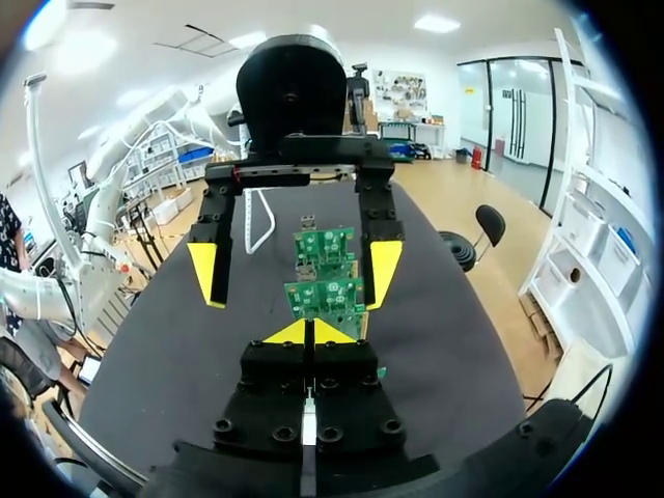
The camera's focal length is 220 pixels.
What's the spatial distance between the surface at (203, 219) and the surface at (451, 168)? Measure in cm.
roughly 415.8 centimetres

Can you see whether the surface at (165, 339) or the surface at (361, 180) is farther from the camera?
the surface at (165, 339)

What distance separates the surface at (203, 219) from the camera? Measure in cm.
roughly 12.8 centimetres

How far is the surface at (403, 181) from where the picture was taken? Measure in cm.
roughly 282.3 centimetres

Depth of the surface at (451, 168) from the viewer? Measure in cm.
roughly 323.9 centimetres

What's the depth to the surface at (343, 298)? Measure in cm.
roughly 18.1 centimetres

